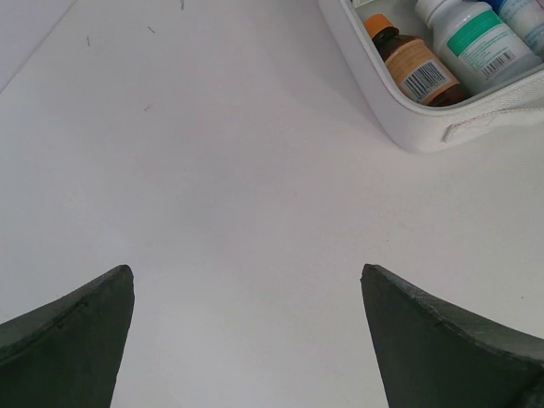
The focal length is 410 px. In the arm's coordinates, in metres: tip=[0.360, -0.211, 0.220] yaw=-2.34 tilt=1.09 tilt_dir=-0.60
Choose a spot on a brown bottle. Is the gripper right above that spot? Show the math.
Brown bottle: at (427, 83)
Going straight down, the gripper lands at: (323, 288)
Offset right in the picture ≈ 0.087 m
Offset up in the picture ≈ 0.146 m
Picture right, in the arm's axes = (cos(yaw), sin(yaw)) = (cos(-2.34), sin(-2.34)) = (-0.696, -0.718)
Picture up, in the arm's axes = (-sin(yaw), cos(yaw)) = (0.718, -0.696)
Move = offset right × picture right + offset up × picture up = 0.087 × (-0.696, -0.718) + 0.146 × (0.718, -0.696) = (0.044, -0.164) m
Target = tip + move = (0.360, -0.211) + (0.044, -0.164) = (0.404, -0.375) m
Distance to move = √(0.044² + (-0.164)²) = 0.170 m
Lined up (within 0.02 m)? 0.170 ≥ 0.02, so no
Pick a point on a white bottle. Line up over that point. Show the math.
White bottle: at (479, 47)
Going straight down, the gripper lands at: (323, 288)
Offset right in the picture ≈ 0.124 m
Offset up in the picture ≈ 0.168 m
Picture right, in the arm's axes = (cos(yaw), sin(yaw)) = (cos(-2.34), sin(-2.34)) = (-0.696, -0.718)
Picture up, in the arm's axes = (-sin(yaw), cos(yaw)) = (0.718, -0.696)
Move = offset right × picture right + offset up × picture up = 0.124 × (-0.696, -0.718) + 0.168 × (0.718, -0.696) = (0.034, -0.206) m
Target = tip + move = (0.360, -0.211) + (0.034, -0.206) = (0.394, -0.417) m
Distance to move = √(0.034² + (-0.206)²) = 0.209 m
Lined up before the move (within 0.02 m)? 0.209 ≥ 0.02, so no
